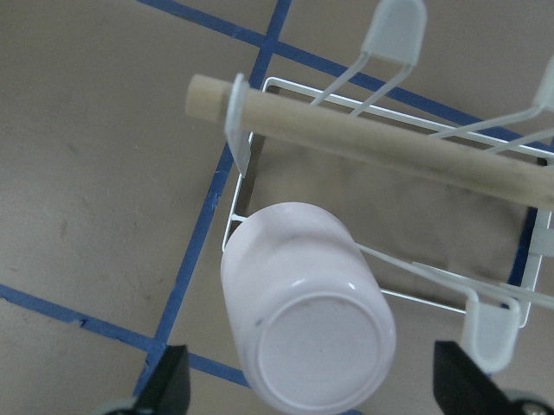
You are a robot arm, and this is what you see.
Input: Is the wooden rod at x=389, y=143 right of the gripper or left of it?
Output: Hmm, right.
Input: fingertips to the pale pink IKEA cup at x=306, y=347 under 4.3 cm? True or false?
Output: True
